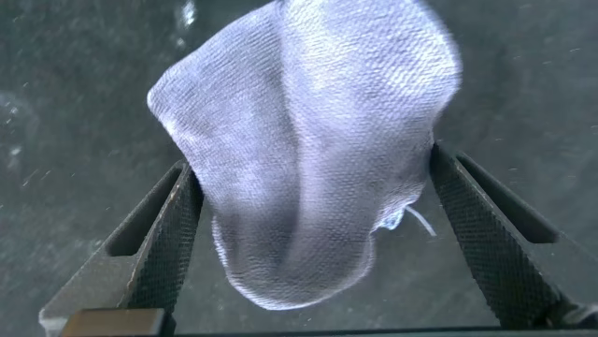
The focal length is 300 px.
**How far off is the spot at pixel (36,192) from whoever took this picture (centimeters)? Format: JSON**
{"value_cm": 12.9}

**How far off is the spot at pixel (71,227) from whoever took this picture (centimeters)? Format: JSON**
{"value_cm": 13.5}

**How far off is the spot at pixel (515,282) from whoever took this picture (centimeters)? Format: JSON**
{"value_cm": 7.3}

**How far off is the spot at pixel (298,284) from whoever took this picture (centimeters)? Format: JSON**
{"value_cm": 9.9}

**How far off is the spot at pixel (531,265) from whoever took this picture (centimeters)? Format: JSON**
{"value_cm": 6.8}

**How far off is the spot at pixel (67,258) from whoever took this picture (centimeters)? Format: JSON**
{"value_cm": 14.0}

